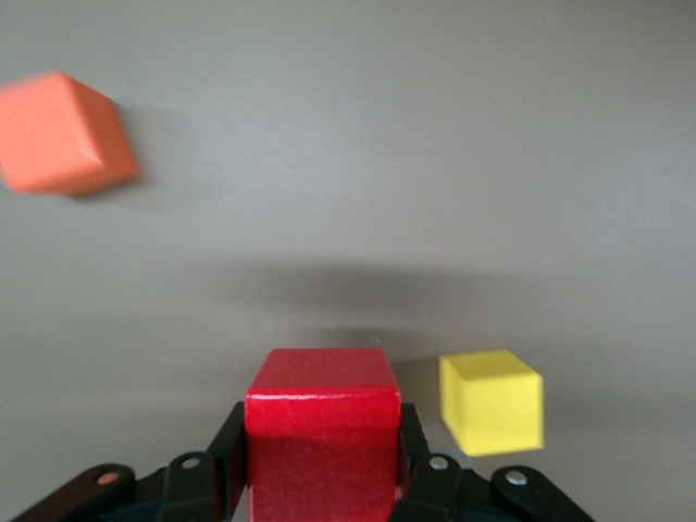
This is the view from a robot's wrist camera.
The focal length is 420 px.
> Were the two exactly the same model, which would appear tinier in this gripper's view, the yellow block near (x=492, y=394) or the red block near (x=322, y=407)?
the yellow block
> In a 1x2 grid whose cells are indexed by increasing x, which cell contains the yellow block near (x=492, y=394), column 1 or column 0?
column 1
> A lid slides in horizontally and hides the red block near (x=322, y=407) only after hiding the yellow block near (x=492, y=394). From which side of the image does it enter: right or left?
right
